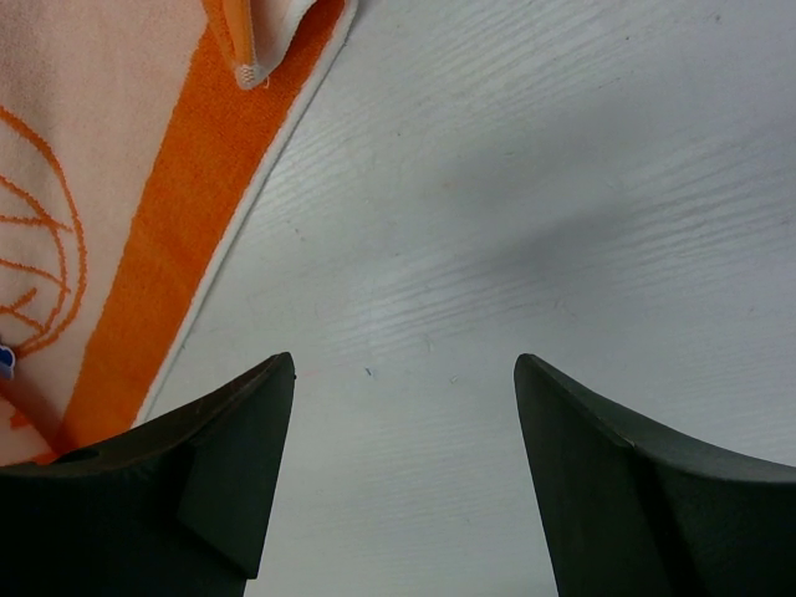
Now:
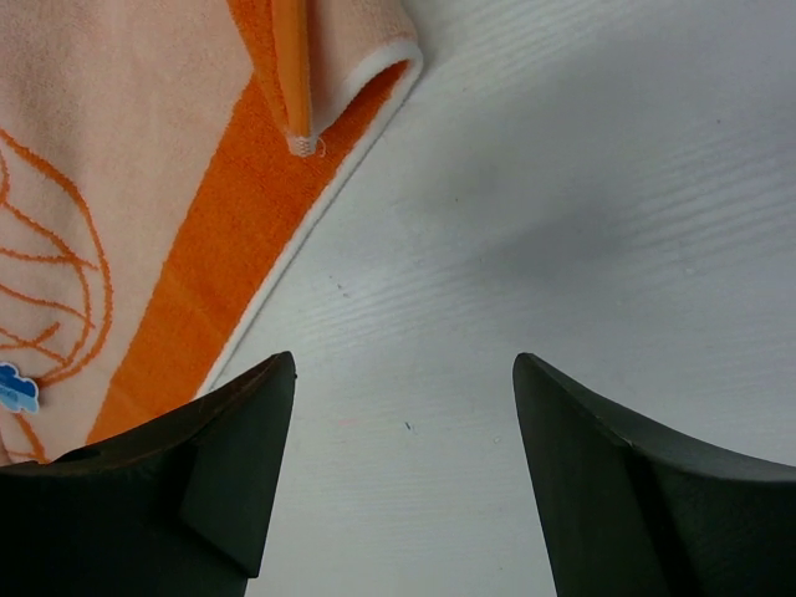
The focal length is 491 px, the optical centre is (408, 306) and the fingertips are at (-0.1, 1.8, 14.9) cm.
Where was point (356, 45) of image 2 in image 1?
out of view
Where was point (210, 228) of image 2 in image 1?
[175, 179]
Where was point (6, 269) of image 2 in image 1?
out of view
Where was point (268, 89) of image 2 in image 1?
[216, 27]
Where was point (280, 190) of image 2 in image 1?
[237, 136]
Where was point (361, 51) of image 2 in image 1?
out of view
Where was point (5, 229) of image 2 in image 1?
out of view
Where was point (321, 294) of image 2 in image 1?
[280, 239]
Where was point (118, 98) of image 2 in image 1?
[87, 57]
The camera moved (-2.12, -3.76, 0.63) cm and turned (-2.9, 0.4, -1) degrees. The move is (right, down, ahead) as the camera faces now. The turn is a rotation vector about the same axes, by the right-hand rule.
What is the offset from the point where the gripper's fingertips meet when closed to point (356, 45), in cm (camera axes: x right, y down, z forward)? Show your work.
In image 1: out of view, so can't triangulate
Depth ≈ 14.9 cm
Right of the camera = (x − centre x) × depth ÷ focal length = (356 − 408) × 14.9 ÷ 491 = -1.6 cm
Down from the camera = (y − centre y) × depth ÷ focal length = (45 − 306) × 14.9 ÷ 491 = -7.9 cm
Offset = (right, down, depth) − fingertips = (-1.6, -7.9, 14.9) − (-0.1, 1.8, 14.9) = (-1.5, -9.7, 0.0) cm
Is that point where the fingertips would close? no
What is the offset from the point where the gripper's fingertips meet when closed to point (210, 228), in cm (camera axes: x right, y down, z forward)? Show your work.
In image 1: (175, 179)
Lens distortion: small
With the camera's turn undone = (175, 179) rotated by (2.9, -0.4, 1) degrees = (170, 147)
Parallax in y = 147 − 228 = -81 px
Pixels from centre = 147 − 306 = -159 px
Depth = (focal length × move down − pixels from centre × move ahead) ÷ parallax = (491 × (-3.76) − (-159) × 0.63) ÷ (-81) = (-1846.16 − (-100.17)) ÷ (-81) = -1745.99 ÷ (-81) = 21.6 cm
Right of the camera = (x − centre x) × depth ÷ focal length = (210 − 408) × 21.6 ÷ 491 = -8.7 cm
Down from the camera = (y − centre y) × depth ÷ focal length = (228 − 306) × 21.6 ÷ 491 = -3.4 cm
Offset = (right, down, depth) − fingertips = (-8.7, -3.4, 21.6) − (-0.1, 1.8, 14.9) = (-8.6, -5.2, 6.7) cm
Is that point where the fingertips would close? no
